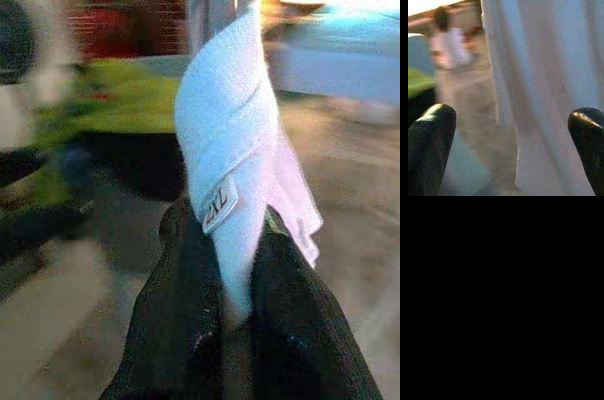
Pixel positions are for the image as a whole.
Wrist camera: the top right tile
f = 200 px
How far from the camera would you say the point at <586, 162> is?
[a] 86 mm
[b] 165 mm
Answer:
[a]
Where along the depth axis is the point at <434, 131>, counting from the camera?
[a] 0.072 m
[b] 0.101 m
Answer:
[a]
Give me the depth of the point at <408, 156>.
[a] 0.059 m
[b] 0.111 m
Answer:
[a]
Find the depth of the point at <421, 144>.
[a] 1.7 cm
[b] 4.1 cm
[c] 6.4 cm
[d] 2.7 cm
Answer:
[c]
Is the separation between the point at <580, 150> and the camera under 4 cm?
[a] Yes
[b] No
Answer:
[b]
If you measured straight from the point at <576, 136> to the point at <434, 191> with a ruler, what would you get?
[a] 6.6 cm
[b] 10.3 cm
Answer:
[a]
